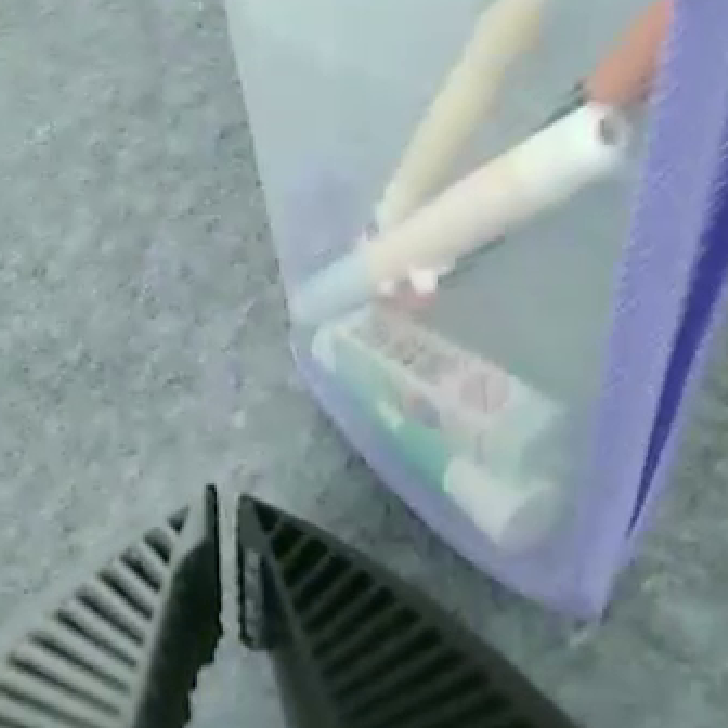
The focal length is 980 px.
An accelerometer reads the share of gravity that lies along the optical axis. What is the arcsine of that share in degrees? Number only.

53

